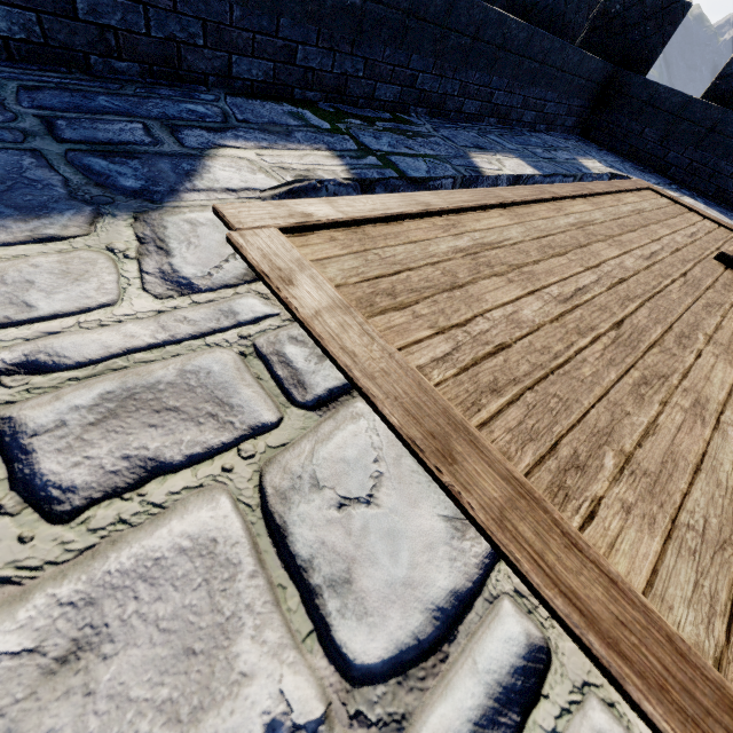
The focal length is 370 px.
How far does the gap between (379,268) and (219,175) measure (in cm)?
96

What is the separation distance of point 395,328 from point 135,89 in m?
2.41

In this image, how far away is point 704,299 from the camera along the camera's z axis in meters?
2.55

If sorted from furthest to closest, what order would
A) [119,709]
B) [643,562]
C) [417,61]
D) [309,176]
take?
[417,61], [309,176], [643,562], [119,709]

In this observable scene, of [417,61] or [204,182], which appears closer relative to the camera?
[204,182]

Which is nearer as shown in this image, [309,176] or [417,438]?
[417,438]

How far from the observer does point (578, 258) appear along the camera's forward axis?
2424 mm

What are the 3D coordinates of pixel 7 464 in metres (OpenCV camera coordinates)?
(-0.72, 0.20, 0.73)

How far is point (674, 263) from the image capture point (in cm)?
293

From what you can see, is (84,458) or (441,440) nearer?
(84,458)

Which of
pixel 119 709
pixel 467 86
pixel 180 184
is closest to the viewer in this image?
pixel 119 709

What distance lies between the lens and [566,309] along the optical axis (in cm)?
188

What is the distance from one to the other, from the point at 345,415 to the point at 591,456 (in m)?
0.83

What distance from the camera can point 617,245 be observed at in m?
2.85

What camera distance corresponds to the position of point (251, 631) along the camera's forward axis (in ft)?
2.16

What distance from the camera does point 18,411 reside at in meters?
0.81

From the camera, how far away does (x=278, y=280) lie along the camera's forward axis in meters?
1.32

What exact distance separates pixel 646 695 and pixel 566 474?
20.0 inches

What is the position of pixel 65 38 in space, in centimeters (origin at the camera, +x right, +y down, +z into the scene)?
(-176, -192, 215)

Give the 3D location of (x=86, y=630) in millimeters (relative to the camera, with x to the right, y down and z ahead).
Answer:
(-460, 434, 603)

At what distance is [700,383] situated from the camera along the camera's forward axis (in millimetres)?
1729

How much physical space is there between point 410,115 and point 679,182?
16.6ft

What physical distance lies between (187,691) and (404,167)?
296 centimetres
